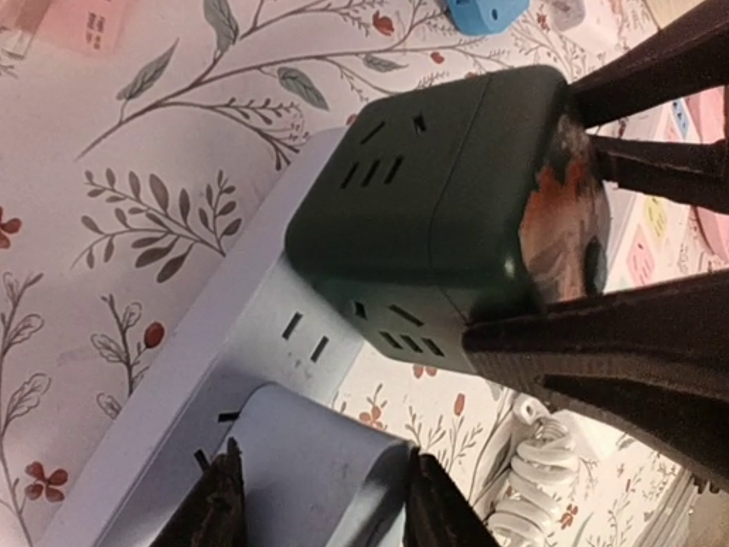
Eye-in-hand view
Prompt: When swapping the pale blue plastic socket strip located at <191, 381> and the pale blue-grey rounded plug located at <314, 444>, which object travels toward the left of the frame: the pale blue-grey rounded plug located at <314, 444> or the pale blue plastic socket strip located at <191, 381>?
Response: the pale blue-grey rounded plug

Prompt: Suppose the frame were flipped horizontally; would the pale blue plastic socket strip located at <191, 381> then be rightward of the pale blue-grey rounded plug located at <314, 444>?
Response: yes

